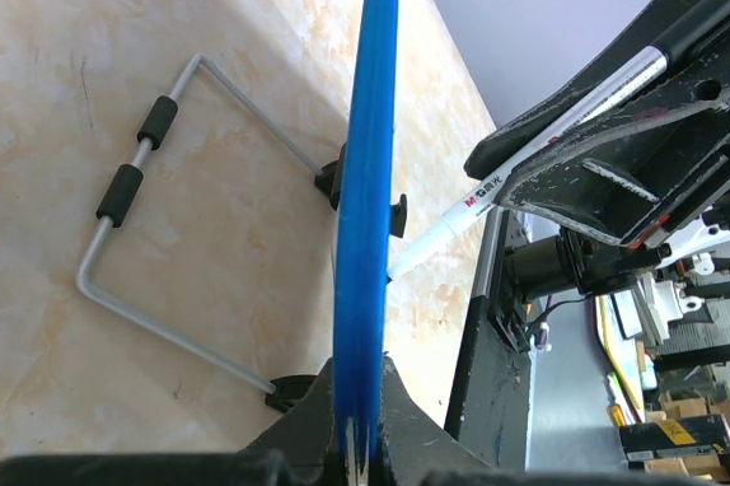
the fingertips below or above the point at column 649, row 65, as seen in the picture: below
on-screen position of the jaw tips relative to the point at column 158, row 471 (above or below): above
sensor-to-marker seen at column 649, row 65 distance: 17.2 centimeters
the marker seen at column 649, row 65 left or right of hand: right
